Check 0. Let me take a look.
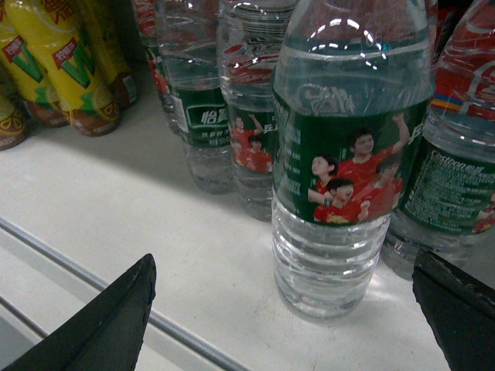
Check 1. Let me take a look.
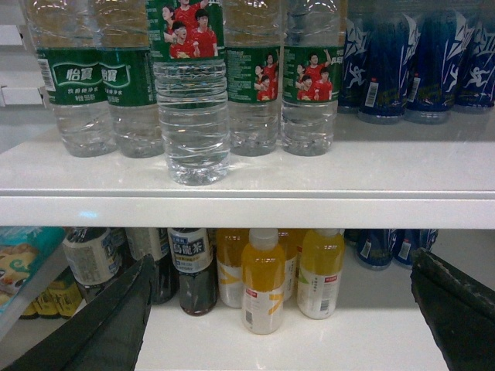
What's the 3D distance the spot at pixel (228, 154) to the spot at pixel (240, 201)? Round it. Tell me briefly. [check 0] Around 5cm.
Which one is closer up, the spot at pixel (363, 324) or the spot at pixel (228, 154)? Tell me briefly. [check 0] The nearer one is the spot at pixel (363, 324).
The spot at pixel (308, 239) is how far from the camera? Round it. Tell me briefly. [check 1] Around 46cm.
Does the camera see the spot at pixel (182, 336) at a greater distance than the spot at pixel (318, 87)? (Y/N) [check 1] Y
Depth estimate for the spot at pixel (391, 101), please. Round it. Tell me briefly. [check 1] Depth: 45cm.
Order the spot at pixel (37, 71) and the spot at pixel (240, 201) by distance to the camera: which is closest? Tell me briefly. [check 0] The spot at pixel (240, 201) sits closer.
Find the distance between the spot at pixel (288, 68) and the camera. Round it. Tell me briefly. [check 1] Roughly 32cm from the viewpoint.
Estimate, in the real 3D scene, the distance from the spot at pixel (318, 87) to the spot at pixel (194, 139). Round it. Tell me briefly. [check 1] Roughly 14cm in a straight line.
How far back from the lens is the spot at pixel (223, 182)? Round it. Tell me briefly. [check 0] I'd say 30cm.
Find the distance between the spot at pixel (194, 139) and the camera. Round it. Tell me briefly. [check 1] Roughly 27cm.
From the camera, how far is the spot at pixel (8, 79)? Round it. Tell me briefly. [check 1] Around 56cm.
